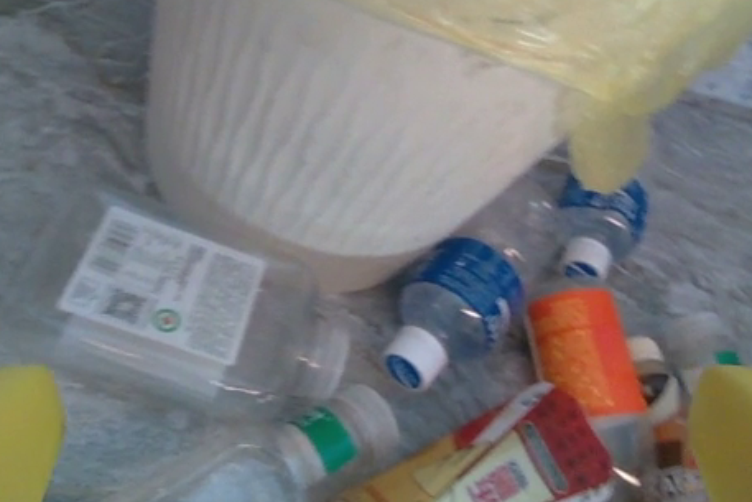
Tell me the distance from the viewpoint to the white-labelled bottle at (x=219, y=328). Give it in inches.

12.3 in.

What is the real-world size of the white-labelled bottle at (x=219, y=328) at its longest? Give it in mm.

160 mm.

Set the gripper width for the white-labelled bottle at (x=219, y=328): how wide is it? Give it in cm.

8.4 cm.

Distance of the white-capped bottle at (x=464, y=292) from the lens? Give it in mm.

366 mm.

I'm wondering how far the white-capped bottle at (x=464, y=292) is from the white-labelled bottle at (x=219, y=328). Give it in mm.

138 mm.

